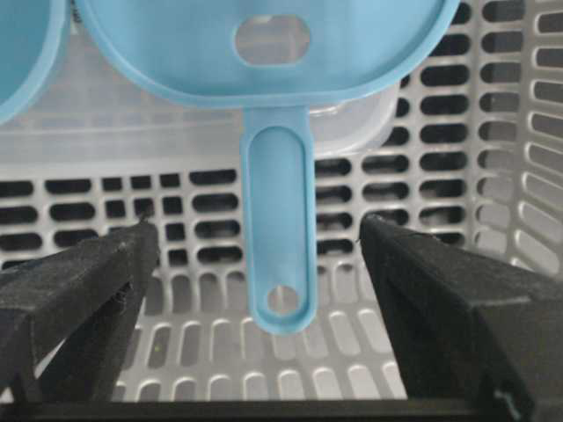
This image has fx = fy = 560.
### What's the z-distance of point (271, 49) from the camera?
18.8 centimetres

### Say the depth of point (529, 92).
25.8 centimetres

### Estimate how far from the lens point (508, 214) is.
27.8 centimetres

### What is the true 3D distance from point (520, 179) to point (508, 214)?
2.0 centimetres

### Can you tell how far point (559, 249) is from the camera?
24.2 centimetres

